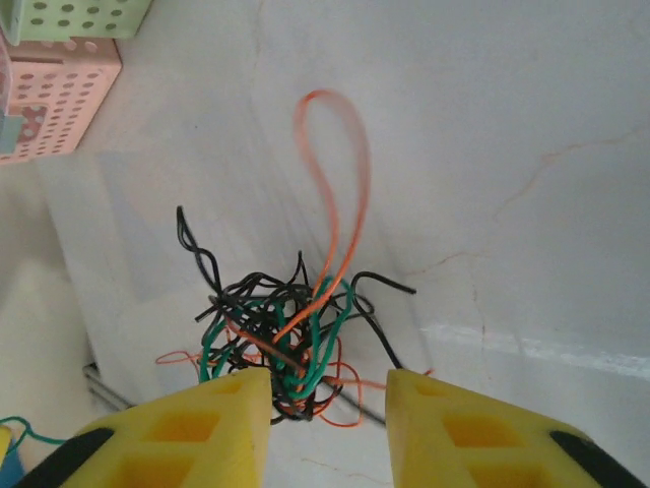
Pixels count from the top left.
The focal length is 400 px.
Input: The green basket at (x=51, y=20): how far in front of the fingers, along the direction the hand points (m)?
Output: 0.221 m
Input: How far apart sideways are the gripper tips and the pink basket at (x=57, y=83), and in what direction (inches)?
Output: 8.6 in to the left
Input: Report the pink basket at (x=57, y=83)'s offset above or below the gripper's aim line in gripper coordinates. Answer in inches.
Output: 1.8 in up
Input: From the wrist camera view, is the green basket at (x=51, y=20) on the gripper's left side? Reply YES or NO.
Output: YES
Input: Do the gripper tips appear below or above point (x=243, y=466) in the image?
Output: above
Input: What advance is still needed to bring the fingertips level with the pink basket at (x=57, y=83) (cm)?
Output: 27.0 cm
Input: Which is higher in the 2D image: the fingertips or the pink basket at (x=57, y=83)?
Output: the pink basket at (x=57, y=83)
